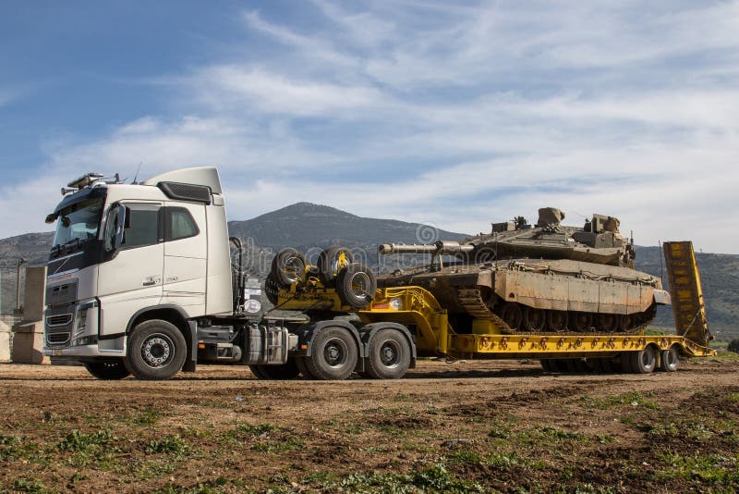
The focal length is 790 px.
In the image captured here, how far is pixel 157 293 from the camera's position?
13969mm

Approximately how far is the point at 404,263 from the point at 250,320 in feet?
21.6

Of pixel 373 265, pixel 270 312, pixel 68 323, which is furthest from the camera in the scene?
pixel 373 265

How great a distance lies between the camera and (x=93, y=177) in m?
14.6

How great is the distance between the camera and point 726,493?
650 centimetres

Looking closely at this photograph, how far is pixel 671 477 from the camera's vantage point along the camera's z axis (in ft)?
23.0

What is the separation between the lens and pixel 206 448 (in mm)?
7730

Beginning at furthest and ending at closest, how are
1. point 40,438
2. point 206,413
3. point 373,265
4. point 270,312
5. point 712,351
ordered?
point 712,351 → point 373,265 → point 270,312 → point 206,413 → point 40,438

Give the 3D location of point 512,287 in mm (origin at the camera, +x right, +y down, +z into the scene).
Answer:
(3511, 989, 19328)

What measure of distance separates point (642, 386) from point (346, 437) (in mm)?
9543

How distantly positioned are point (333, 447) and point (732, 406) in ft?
24.1

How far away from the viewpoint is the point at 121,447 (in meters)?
7.59

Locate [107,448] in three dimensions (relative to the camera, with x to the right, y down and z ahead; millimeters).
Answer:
(-2507, 1923, 7520)

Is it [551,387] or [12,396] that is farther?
[551,387]

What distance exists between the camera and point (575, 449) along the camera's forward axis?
8.21 m

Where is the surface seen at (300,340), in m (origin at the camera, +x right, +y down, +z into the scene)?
(-1.41, 1.92, 16.05)

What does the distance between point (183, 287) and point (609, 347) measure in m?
12.7

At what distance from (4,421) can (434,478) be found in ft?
16.8

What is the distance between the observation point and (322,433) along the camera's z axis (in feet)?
28.6

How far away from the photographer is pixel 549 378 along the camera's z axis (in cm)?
1900

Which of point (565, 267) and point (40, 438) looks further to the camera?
point (565, 267)

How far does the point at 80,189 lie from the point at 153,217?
6.01 ft
